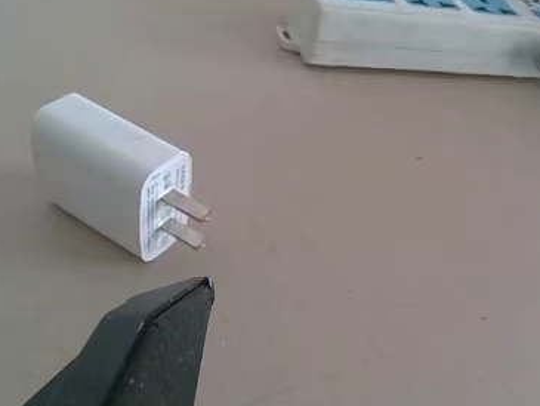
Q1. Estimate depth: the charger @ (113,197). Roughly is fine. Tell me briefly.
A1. The charger @ (113,197) has a depth from the camera of 0.19 metres.

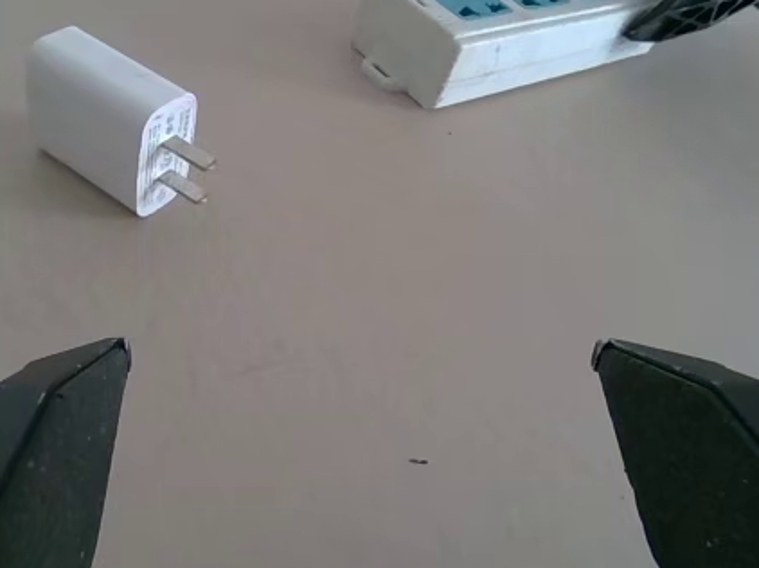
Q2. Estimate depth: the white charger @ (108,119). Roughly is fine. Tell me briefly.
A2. The white charger @ (108,119) has a depth from the camera of 0.20 metres.

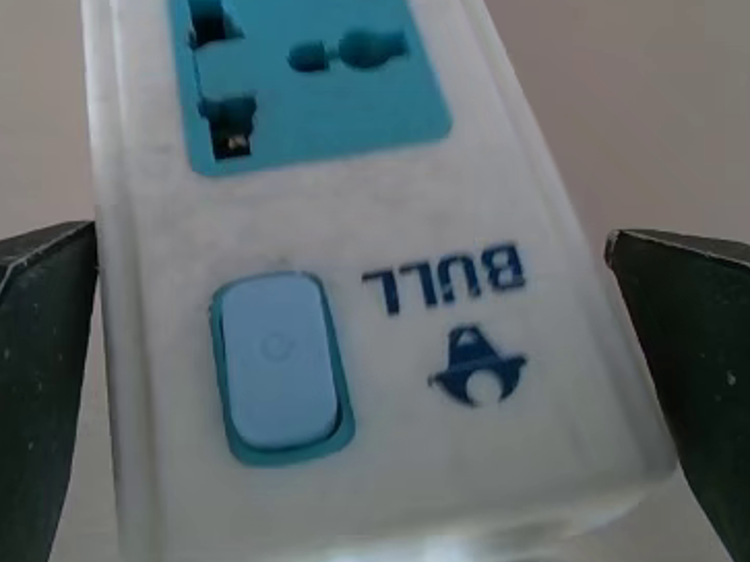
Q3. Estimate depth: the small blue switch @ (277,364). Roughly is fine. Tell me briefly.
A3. The small blue switch @ (277,364) has a depth from the camera of 0.08 metres.

